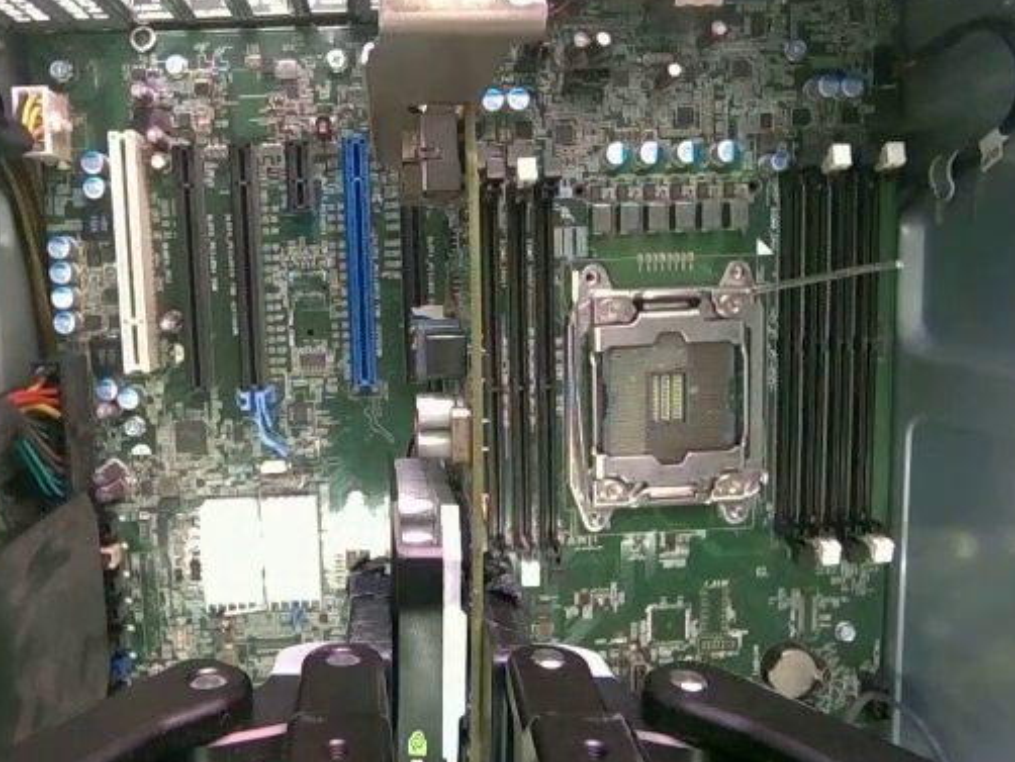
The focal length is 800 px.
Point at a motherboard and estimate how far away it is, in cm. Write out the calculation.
Position in the image: (670, 152)
Endpoints: (57, 326), (890, 338)
Size in pixels = √((890 - 57)² + (338 - 326)²) = 833 px
Physical size ≈ 31.6 cm
Depth = focal length · physical size / size in pixels = 800 · 31.6 / 833 = 30.3 cm
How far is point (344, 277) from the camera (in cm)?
29.9
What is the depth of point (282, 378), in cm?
30.2
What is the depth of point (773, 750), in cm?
8.6
